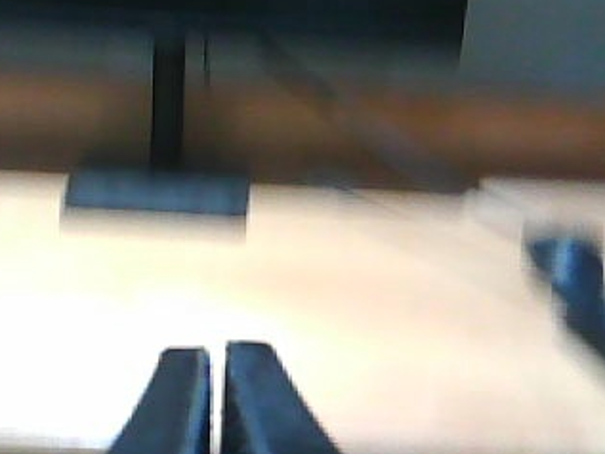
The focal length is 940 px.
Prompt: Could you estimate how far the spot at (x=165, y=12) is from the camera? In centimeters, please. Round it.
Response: About 88 centimeters.

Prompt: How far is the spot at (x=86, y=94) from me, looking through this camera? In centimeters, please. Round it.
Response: About 102 centimeters.

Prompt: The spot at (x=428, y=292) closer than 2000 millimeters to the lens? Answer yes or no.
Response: Yes.

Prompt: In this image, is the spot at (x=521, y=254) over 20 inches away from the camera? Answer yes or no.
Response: Yes.

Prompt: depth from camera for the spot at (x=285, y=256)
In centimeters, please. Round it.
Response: About 85 centimeters.

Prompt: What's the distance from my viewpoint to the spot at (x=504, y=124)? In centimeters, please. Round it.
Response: About 110 centimeters.

